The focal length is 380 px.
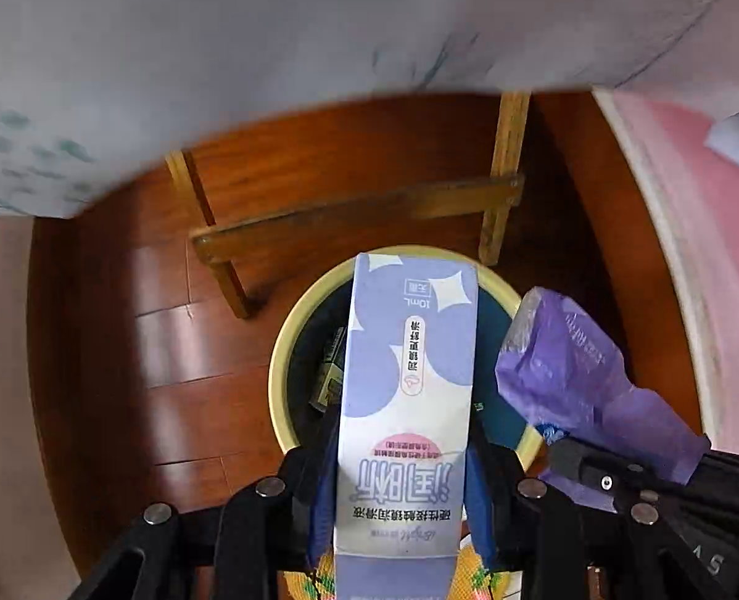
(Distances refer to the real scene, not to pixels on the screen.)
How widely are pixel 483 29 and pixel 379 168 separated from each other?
1.854ft

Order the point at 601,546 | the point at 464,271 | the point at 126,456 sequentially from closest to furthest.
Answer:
1. the point at 601,546
2. the point at 464,271
3. the point at 126,456

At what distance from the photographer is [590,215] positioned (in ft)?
1.474

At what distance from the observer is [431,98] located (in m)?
0.670

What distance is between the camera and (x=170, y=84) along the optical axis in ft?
0.228

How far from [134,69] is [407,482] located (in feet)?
0.389

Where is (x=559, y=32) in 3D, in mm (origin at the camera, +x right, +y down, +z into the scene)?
(53, -79, 80)

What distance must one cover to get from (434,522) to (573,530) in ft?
0.130

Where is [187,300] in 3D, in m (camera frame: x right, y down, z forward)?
(-0.285, -0.003, 0.548)

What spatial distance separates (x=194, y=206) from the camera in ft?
1.260

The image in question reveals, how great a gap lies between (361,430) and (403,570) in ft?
0.143

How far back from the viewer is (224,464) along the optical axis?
0.499 metres

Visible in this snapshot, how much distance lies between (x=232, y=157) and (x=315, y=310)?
17.11 inches

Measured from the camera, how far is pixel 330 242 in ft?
1.904

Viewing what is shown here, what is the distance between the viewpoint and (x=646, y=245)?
13.65 inches

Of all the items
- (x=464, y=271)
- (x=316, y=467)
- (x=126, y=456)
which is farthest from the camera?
(x=126, y=456)

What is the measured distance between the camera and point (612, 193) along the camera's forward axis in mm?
390

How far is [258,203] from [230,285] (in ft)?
0.577

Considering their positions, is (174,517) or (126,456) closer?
(174,517)

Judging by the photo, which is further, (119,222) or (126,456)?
(119,222)

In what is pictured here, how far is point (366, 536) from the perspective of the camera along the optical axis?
0.087 meters

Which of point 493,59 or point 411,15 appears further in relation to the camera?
point 493,59

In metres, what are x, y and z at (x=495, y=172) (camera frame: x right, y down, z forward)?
(0.166, -0.173, 0.471)
